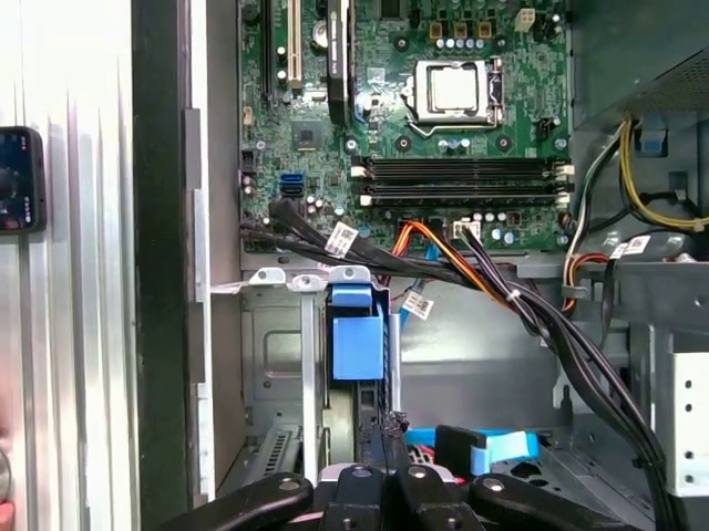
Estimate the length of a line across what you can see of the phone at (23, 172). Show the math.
Actual size ≈ 7.8 cm
Opposite edges: (23, 126), (23, 232)
Size in pixels = 232 - 126 = 106 px
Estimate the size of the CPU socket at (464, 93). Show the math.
Actual size ≈ 7.3 cm
Opposite edges: (402, 95), (501, 92)
Size in pixels = sqrt((501 - 402)^2 + (95 - 92)^2) = 99 px
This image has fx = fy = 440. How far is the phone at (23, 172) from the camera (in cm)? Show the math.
Distance from the camera = focal length * actual size / size in pixels = 440 * 7.8 / 106 = 32.4 cm
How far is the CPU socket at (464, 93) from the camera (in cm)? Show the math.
Distance from the camera = focal length * actual size / size in pixels = 440 * 7.3 / 99 = 32.4 cm
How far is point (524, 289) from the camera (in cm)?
27.8
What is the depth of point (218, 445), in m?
0.246
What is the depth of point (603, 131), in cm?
33.4
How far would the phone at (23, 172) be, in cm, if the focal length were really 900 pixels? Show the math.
Distance from the camera = focal length * actual size / size in pixels = 900 * 7.8 / 106 = 66.2 cm
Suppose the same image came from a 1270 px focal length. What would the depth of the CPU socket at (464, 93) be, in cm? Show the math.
Distance from the camera = focal length * actual size / size in pixels = 1270 * 7.3 / 99 = 93.6 cm
